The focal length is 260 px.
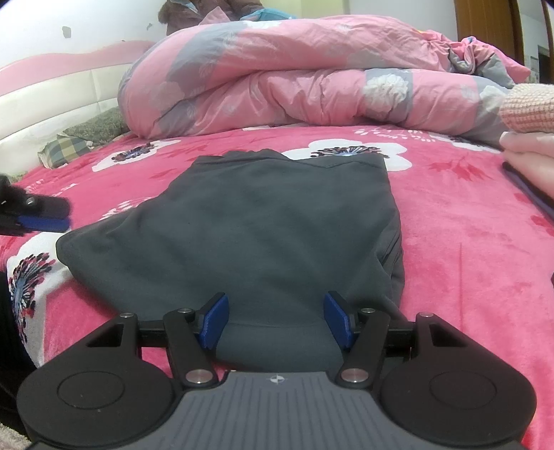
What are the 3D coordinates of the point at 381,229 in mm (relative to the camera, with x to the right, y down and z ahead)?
(75, 3, 182)

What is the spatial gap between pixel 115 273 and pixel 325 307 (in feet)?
0.431

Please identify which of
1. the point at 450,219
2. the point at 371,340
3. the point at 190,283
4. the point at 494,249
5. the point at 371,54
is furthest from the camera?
the point at 371,54

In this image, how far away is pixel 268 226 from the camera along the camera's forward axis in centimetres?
18.3

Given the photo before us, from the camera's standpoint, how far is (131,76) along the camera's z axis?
0.669m

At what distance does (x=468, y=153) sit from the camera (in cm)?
47.3

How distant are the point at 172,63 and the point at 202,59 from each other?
9.6 centimetres

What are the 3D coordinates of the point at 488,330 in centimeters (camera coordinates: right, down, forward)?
(12.8, 6.2, 11.3)

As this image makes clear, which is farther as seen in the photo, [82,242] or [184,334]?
[82,242]

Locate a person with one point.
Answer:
[207,8]

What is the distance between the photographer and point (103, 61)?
38.46 inches

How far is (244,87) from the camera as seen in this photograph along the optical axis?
70.0 centimetres

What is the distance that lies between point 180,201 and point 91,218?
18.9cm

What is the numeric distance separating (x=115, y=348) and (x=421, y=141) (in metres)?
0.651

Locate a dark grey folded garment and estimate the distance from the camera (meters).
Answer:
(265,233), 0.180 meters

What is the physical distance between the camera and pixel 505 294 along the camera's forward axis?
13.4 cm

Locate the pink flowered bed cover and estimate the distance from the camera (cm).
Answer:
[458, 262], 17.1 cm

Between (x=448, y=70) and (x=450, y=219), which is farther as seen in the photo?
(x=448, y=70)

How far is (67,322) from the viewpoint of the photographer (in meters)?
0.145

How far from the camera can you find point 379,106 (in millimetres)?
608
